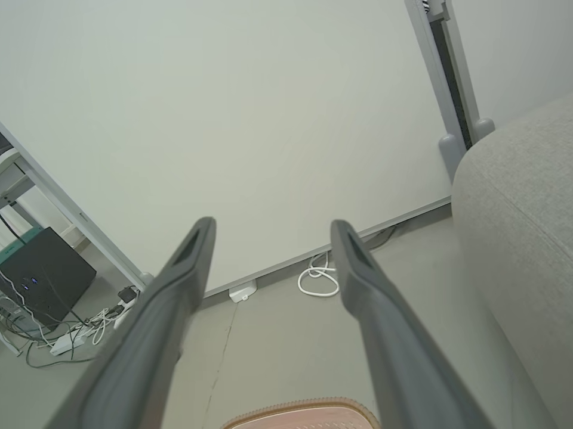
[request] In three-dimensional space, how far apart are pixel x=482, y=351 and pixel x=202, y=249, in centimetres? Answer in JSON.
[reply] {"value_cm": 61.8}
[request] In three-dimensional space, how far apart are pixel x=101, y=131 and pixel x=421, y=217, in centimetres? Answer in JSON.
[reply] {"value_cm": 90.1}
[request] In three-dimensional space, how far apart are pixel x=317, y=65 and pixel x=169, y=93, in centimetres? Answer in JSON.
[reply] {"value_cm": 33.5}
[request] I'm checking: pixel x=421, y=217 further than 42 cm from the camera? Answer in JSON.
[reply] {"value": true}
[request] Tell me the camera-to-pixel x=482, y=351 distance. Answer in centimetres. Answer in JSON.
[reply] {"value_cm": 52.1}
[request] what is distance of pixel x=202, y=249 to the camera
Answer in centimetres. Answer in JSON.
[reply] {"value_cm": 9.0}
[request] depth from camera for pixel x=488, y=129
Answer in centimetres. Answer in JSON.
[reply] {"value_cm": 66.3}
